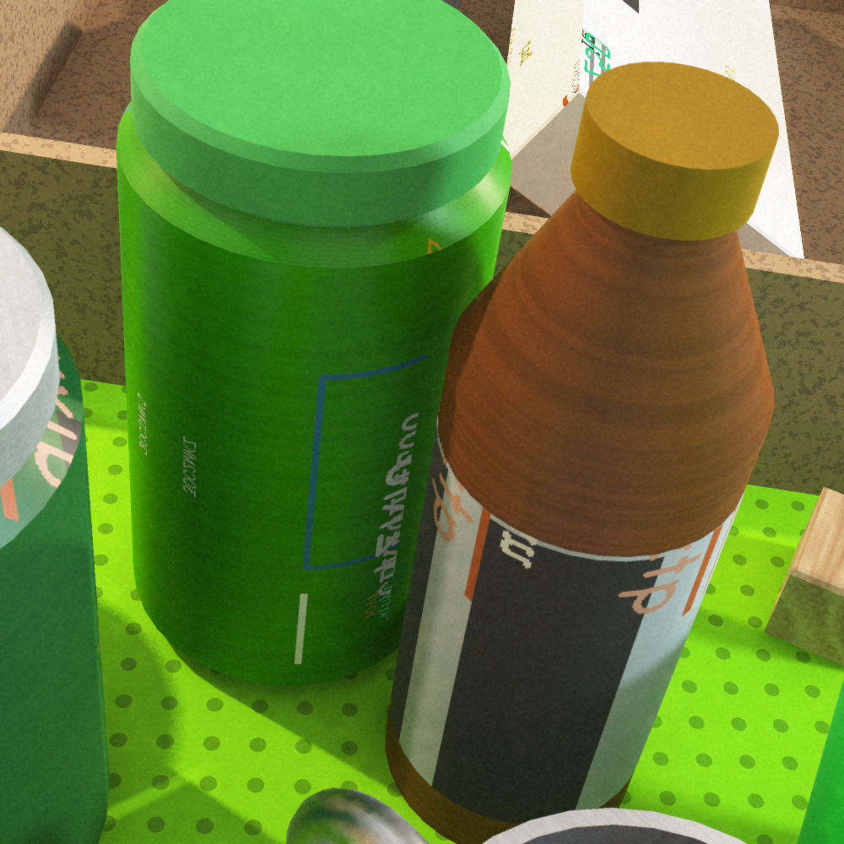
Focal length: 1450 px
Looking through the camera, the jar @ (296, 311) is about 26 cm away.
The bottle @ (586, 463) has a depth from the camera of 24 cm.
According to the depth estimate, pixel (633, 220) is 22 cm from the camera.
